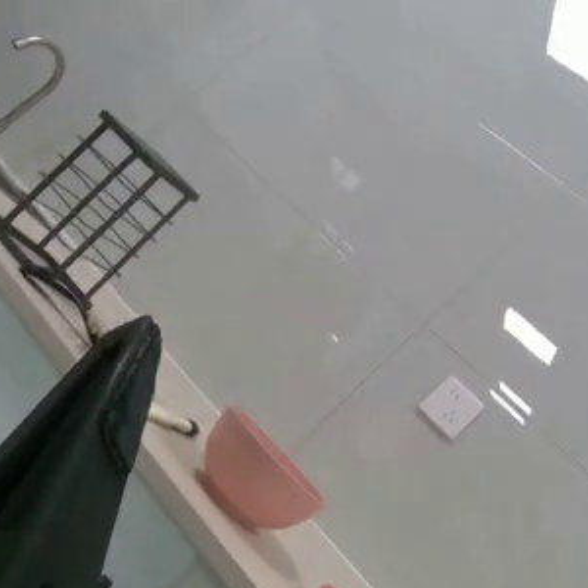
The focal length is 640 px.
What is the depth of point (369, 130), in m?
1.373
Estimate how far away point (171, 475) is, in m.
0.560
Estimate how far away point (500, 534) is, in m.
1.058
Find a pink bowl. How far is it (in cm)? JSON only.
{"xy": [259, 489], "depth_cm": 60.1}
